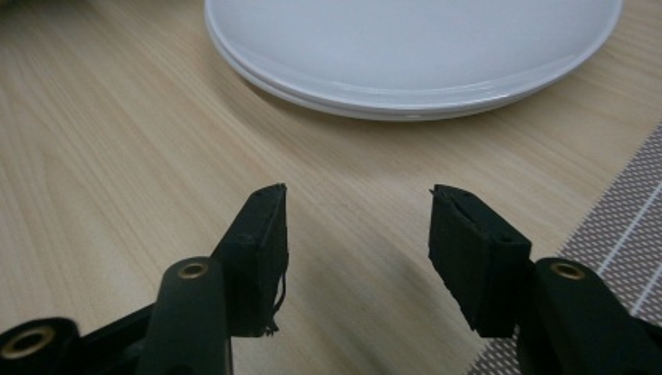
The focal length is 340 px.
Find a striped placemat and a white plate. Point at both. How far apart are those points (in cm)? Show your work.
Striped placemat: at (614, 244), depth ≈ 11.6 cm
White plate: at (366, 58), depth ≈ 16.8 cm
Difference in the image plane ≈ 11.6 cm
Depth difference = 16.8 - 11.6 = 5.2 cm
Total distance = sqrt(difference in the image plane^2 + depth difference^2) = sqrt(11.6^2 + 5.2^2) = 12.7 cm
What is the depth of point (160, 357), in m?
0.047
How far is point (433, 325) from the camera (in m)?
0.107
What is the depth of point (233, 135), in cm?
15.4
